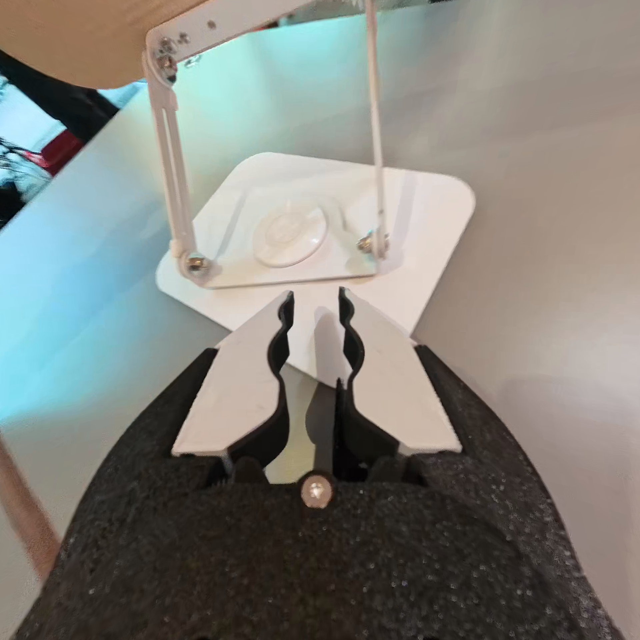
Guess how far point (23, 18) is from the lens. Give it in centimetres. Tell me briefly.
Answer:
The range from the camera to point (23, 18) is 12.2 cm.
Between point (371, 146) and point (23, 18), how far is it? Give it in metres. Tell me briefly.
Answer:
Measured point to point, point (23, 18) and point (371, 146) are 0.210 m apart.
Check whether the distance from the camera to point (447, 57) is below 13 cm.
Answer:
nope
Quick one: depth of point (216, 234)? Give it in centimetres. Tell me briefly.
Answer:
The distance between the lens and point (216, 234) is 24.2 cm.
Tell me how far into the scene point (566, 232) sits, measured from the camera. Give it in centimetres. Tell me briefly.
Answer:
The estimated depth of point (566, 232) from the camera is 15.4 cm.
